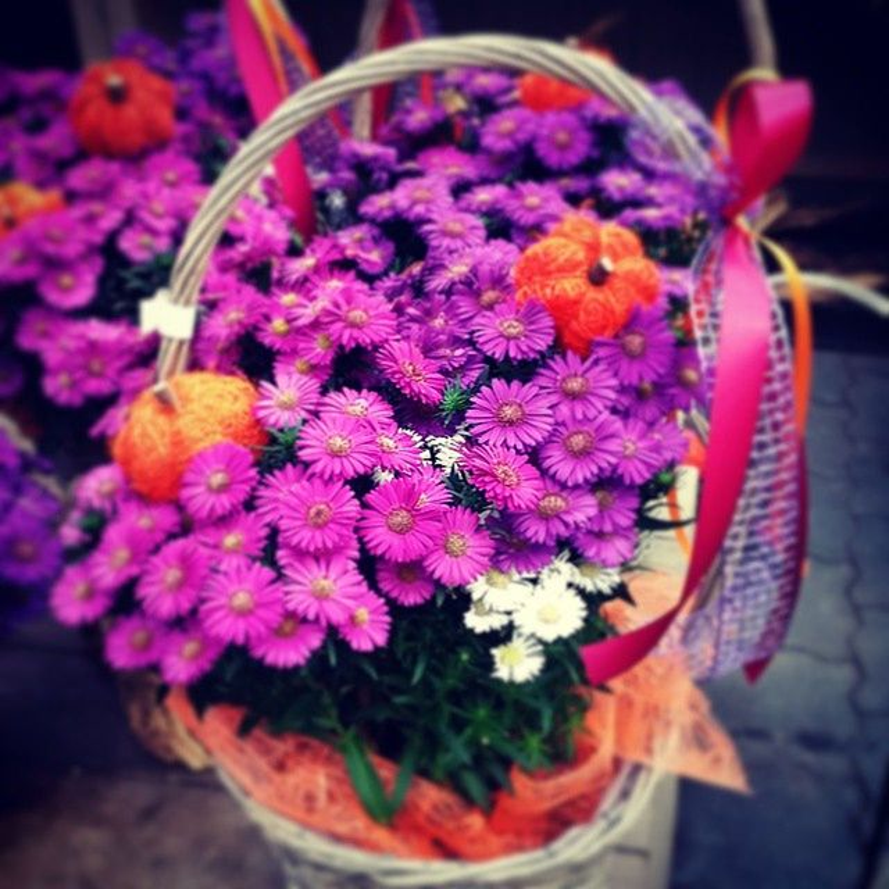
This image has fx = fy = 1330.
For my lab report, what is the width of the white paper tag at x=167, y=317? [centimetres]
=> 3.1
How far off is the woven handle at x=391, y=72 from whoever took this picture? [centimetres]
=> 68.9
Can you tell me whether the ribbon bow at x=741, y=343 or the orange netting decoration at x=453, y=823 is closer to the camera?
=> ribbon bow
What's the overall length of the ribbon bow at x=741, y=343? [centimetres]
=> 29.8
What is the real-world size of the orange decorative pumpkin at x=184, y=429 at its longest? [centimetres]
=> 7.6
